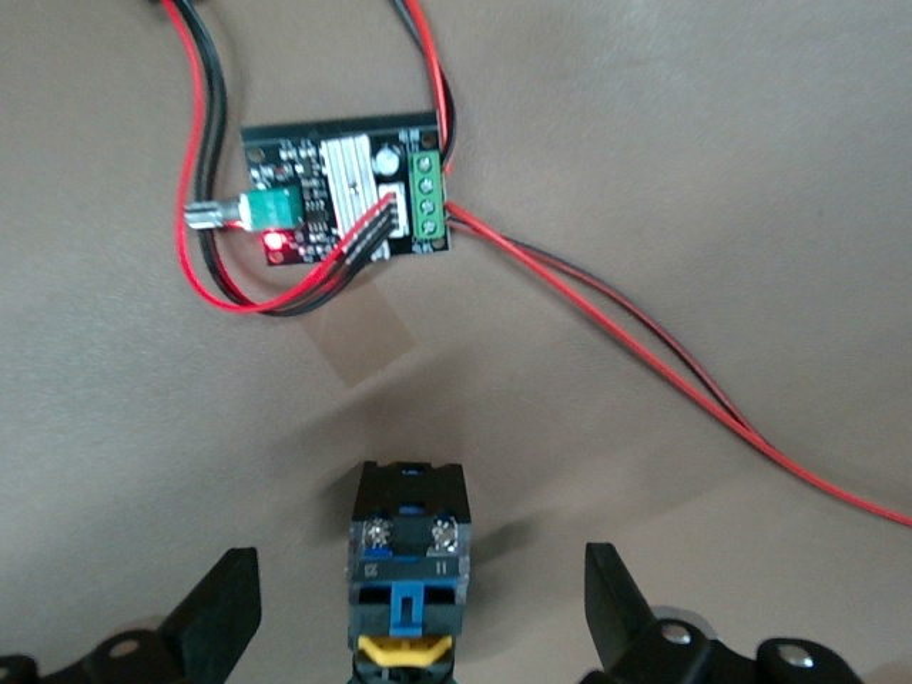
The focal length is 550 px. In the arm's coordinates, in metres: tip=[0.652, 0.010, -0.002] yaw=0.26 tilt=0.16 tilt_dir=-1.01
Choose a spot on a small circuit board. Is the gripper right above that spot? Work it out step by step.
Small circuit board: pixel (346, 163)
Where the gripper would land: (425, 557)
Offset right in the picture: about -0.015 m
Offset up in the picture: about 0.112 m
Picture right, in the arm's axes = (cos(yaw), sin(yaw)) = (cos(0.26), sin(0.26)) = (0.966, 0.257)
Picture up, in the arm's axes = (-sin(yaw), cos(yaw)) = (-0.257, 0.966)
Move = offset right * picture right + offset up * picture up = -0.015 * (0.966, 0.257) + 0.112 * (-0.257, 0.966) = (-0.043, 0.104) m
Goal = tip + move = (0.652, 0.010) + (-0.043, 0.104) = (0.609, 0.114) m
Length of the move = sqrt((-0.043)^2 + 0.104^2) = 0.113 m
Lined up (within 0.02 m)? 0.113 >= 0.02, so no
